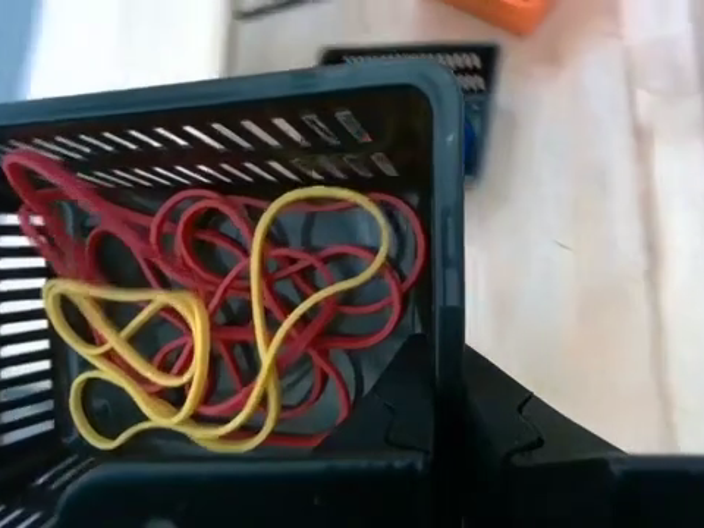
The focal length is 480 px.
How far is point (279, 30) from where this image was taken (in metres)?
0.513

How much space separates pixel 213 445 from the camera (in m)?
0.187

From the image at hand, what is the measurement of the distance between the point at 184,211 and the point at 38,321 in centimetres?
9.5

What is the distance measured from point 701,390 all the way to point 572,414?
8.5cm

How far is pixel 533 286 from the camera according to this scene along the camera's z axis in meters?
0.357

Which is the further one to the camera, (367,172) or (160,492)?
(367,172)

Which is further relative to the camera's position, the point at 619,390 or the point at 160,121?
the point at 619,390

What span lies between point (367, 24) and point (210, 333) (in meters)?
0.394

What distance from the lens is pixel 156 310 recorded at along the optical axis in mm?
192

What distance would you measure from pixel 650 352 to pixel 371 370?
0.245m

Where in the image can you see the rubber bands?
(232, 335)

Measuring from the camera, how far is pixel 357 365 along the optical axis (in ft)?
0.601

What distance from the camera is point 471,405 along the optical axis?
0.073m

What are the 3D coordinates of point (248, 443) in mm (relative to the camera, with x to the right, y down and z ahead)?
(-39, 68, 182)

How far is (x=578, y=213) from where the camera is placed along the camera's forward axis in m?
0.352

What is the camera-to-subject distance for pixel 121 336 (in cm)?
19.5

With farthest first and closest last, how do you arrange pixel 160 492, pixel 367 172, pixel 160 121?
pixel 367 172
pixel 160 121
pixel 160 492

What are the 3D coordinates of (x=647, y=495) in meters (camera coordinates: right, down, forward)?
(0.023, 0.018, 0.034)
